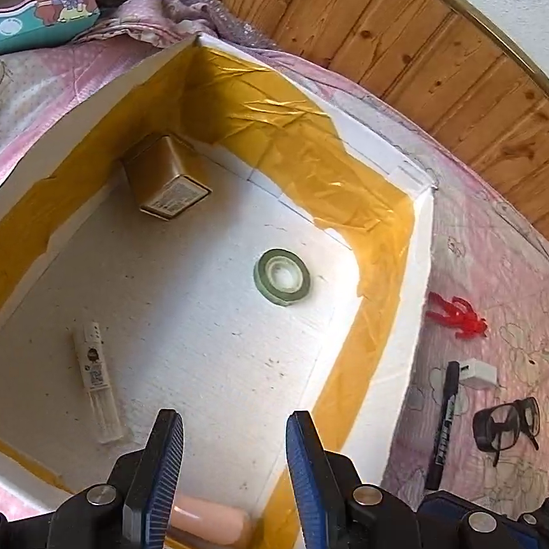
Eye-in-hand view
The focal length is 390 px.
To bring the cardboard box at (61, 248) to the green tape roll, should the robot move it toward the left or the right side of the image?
right
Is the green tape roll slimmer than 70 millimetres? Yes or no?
yes
